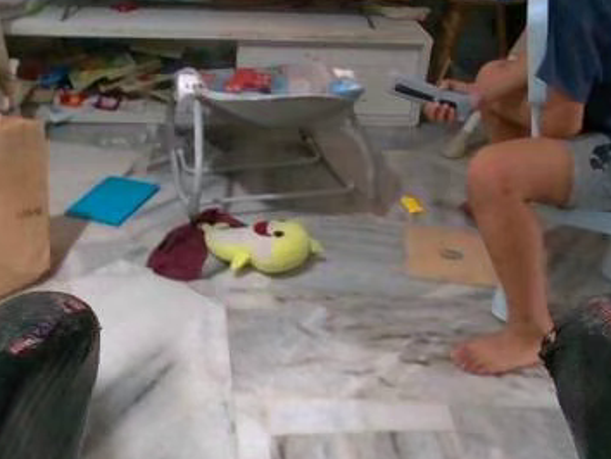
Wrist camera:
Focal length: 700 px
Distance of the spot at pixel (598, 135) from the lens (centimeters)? approximately 124.1 cm
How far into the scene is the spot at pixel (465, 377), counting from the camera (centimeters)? approximately 126.4 cm
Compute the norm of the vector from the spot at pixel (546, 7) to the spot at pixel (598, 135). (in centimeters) approximately 23.7 cm
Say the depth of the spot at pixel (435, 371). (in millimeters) approximately 1269 mm
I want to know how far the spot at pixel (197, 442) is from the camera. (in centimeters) approximately 107.5 cm
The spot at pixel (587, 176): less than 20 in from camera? no
